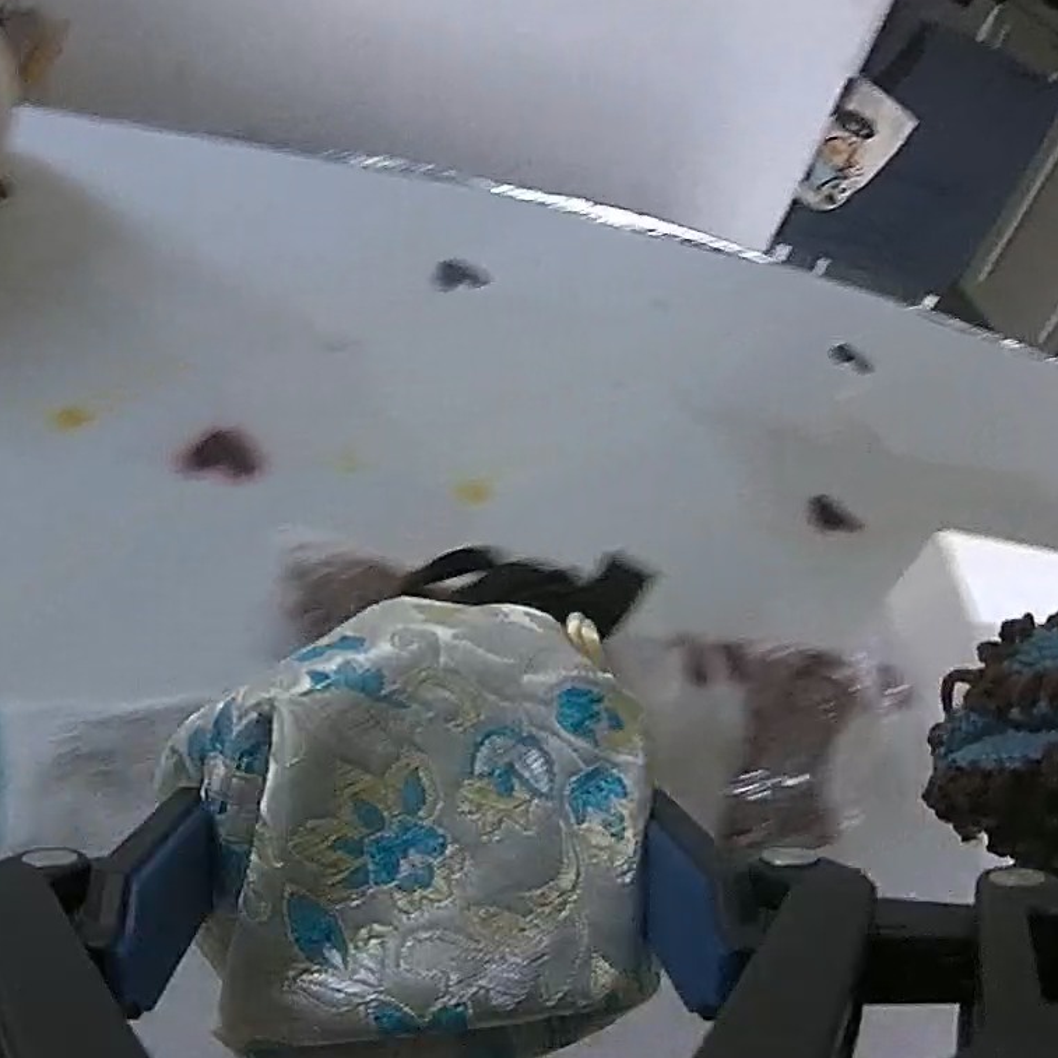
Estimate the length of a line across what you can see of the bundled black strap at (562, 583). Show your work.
Actual span ≈ 7.0 cm
Edges: (435, 558), (638, 599)
Span in pixels = √((638 - 435)² + (599 - 558)²) = 207 px
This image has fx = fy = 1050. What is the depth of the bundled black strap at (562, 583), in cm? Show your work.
Depth = focal length × actual span / span in pixels = 1050 × 7.0 / 207 = 35.5 cm
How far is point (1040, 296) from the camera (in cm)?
220.5
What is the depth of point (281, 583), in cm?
36.6
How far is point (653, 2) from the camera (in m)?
1.239
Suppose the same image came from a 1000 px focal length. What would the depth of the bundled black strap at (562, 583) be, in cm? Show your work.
Depth = focal length × actual span / span in pixels = 1000 × 7.0 / 207 = 33.8 cm
